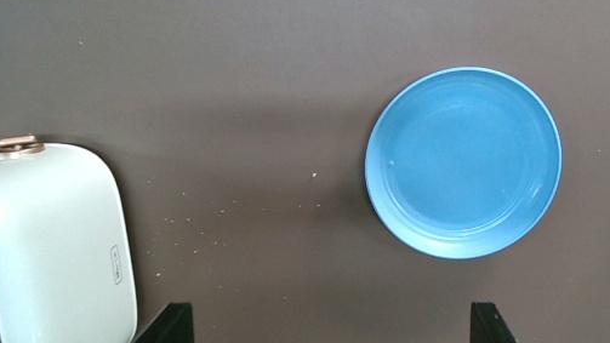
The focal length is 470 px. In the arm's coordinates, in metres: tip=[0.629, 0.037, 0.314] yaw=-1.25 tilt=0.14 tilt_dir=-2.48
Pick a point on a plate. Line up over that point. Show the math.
Plate: at (462, 163)
Going straight down, the gripper lands at: (337, 126)
Error right in the picture ≈ 0.129 m
Error up in the picture ≈ -0.041 m
Picture right, in the arm's axes = (cos(yaw), sin(yaw)) = (cos(-1.25), sin(-1.25)) = (0.315, -0.949)
Picture up, in the arm's axes = (-sin(yaw), cos(yaw)) = (0.949, 0.315)
Move = error right × picture right + error up × picture up = 0.129 × (0.315, -0.949) + (-0.041) × (0.949, 0.315) = (0.002, -0.135) m
Goal = tip + move = (0.629, 0.037) + (0.002, -0.135) = (0.631, -0.098) m
Distance to move = √(0.002² + (-0.135)²) = 0.135 m
Lined up before the move (within 0.02 m)? 0.135 ≥ 0.02, so no
